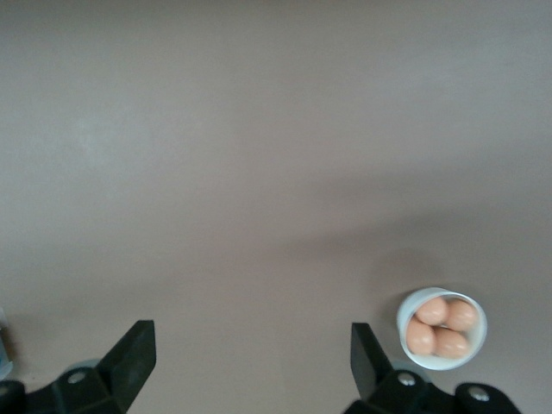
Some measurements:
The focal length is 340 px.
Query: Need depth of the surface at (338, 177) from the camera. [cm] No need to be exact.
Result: 46
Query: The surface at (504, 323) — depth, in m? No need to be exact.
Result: 0.51
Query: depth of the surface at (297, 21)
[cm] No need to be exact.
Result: 42
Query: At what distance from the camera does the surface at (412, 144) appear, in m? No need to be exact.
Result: 0.45
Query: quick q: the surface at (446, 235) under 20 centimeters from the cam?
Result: No
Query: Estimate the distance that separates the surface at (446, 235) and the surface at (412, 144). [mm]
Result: 143
